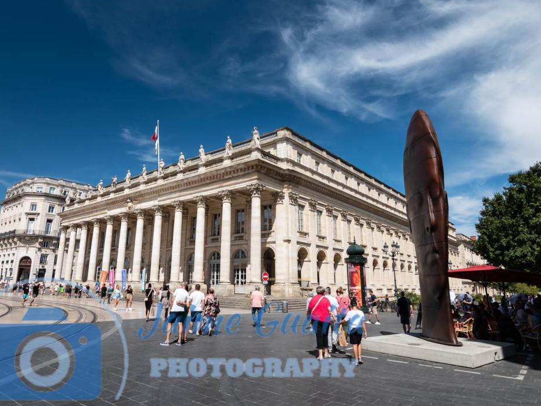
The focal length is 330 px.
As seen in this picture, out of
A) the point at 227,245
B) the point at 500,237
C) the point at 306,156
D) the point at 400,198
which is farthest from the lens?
the point at 400,198

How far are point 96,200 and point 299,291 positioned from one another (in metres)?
30.8

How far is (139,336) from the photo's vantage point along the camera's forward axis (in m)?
11.8

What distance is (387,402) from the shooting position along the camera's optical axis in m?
5.75

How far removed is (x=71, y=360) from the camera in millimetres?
7660

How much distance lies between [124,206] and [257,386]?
3780 centimetres

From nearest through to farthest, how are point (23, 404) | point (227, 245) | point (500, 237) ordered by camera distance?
point (23, 404), point (500, 237), point (227, 245)

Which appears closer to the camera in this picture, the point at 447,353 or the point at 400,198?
the point at 447,353

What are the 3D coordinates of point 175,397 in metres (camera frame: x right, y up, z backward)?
(-1.61, -3.27, -5.55)

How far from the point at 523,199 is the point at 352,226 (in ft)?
62.9

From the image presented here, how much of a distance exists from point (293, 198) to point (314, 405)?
83.9 feet

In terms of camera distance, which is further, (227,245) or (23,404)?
(227,245)

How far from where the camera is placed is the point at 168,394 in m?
5.67

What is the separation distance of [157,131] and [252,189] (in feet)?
55.3

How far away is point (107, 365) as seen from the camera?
7.42 metres

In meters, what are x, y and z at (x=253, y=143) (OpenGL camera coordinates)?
(-1.63, 5.36, -29.91)

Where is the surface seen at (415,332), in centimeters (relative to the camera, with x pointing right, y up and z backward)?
(632, -569, -1526)

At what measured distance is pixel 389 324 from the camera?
18219 mm

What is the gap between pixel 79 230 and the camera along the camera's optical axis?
49.8m

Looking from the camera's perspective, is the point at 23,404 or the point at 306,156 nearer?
the point at 23,404

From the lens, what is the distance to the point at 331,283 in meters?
34.4

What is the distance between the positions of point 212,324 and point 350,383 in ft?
23.5

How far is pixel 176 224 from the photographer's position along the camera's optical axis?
107 feet
